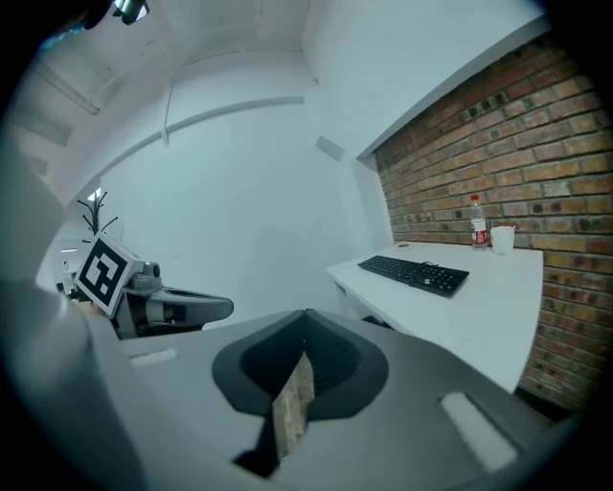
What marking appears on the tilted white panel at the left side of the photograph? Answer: It bears a black-and-white square fiducial pattern.
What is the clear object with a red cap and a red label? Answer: A plastic bottle.
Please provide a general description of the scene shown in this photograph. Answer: The fisheye view shows an indoor space with pale walls and a section of exposed brick on the right, beside which stands a white table holding several items. A grey gripper with dark jaws occupies the foreground. On the left, another device bearing a square marker is visible, with a dark branching stand behind it.
If I'm looking through this camera, how far away is the keyboard at (415, 272) in centimetres? Answer: About 40.5 centimeters.
Please estimate how far point (185, 145) lies from the keyboard at (415, 272). (in centimetres) Answer: About 171.8 centimeters.
